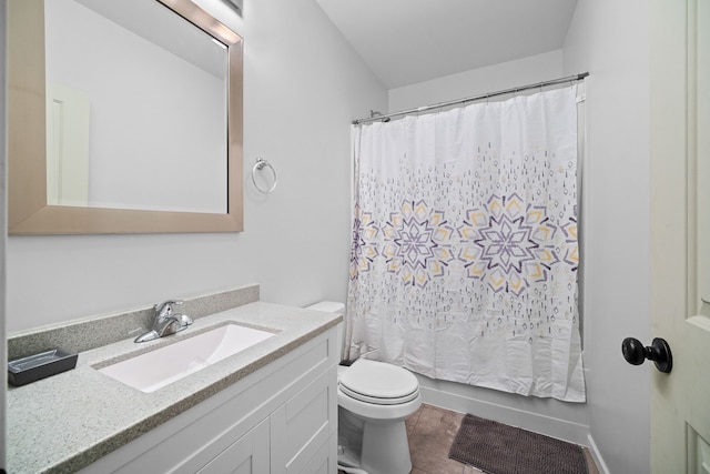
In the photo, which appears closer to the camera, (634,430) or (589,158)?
(634,430)

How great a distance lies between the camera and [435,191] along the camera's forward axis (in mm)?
2025

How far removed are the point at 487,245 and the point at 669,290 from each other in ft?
4.13

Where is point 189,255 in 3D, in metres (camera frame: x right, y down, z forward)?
(-0.65, 0.07, 1.17)

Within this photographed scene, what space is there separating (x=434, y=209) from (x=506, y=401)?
4.32 feet

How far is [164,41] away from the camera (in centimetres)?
111

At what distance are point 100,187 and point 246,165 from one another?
58 centimetres

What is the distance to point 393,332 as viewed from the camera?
7.09 ft

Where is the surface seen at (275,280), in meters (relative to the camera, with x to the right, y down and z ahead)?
(-0.42, 0.23, 1.58)

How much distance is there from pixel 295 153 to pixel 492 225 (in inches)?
50.1

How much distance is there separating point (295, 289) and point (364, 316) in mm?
738

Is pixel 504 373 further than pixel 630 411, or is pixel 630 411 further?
pixel 504 373

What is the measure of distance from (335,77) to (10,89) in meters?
1.74

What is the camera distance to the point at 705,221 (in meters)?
0.55

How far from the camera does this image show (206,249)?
1.23 m

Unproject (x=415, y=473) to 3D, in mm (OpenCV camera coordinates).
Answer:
(313, 1223, 1549)

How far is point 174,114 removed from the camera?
3.76ft

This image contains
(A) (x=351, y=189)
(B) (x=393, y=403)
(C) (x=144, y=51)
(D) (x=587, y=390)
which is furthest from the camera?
(A) (x=351, y=189)

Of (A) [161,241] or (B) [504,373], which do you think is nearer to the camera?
(A) [161,241]

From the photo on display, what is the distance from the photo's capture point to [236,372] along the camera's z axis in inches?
28.6

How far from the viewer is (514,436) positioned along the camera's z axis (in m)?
1.80

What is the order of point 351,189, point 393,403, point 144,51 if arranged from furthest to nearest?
point 351,189 > point 393,403 > point 144,51

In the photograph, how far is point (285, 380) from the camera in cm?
91
